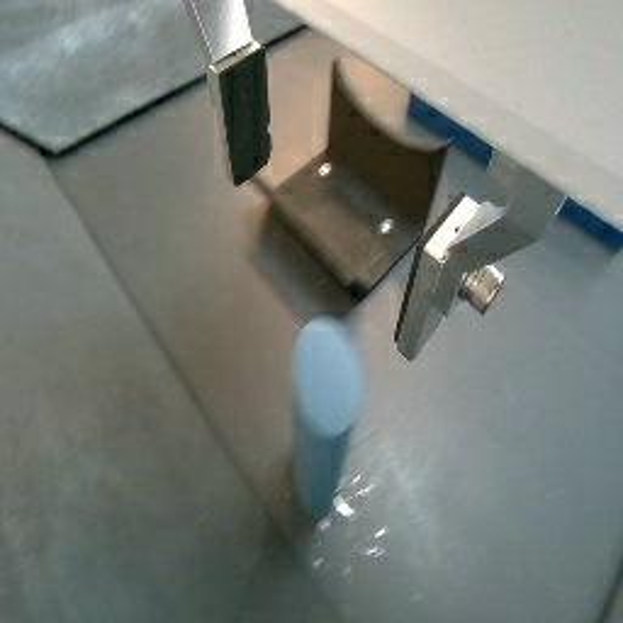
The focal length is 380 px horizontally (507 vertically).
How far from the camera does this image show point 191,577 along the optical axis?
0.17 m

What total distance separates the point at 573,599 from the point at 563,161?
0.791ft

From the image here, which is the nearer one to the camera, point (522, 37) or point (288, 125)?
point (522, 37)

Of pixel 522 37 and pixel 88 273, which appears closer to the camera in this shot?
pixel 522 37

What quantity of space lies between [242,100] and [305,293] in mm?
182

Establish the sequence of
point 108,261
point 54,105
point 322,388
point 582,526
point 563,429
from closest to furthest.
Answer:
point 322,388 → point 582,526 → point 563,429 → point 108,261 → point 54,105

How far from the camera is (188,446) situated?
0.735 feet

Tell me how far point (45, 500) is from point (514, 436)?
275mm

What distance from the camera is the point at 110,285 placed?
0.29 meters

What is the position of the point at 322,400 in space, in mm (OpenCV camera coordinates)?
(8, 28, 160)

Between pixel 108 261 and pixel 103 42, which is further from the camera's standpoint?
pixel 103 42

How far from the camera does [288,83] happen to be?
448 millimetres

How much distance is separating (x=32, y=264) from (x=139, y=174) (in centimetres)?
14.5

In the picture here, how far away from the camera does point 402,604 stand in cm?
21.5

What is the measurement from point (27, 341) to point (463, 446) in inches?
10.67

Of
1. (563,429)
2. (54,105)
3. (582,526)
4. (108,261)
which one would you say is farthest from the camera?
(54,105)

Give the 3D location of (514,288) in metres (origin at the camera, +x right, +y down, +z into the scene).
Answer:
(0.178, -0.015, 0.320)

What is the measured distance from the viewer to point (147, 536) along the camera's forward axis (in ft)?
0.56

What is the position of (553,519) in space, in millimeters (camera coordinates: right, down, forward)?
(157, 99, 237)

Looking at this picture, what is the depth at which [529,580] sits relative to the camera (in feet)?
0.73

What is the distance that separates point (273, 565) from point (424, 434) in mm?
121

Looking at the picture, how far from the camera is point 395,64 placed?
76mm

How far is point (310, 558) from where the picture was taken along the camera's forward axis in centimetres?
22.5
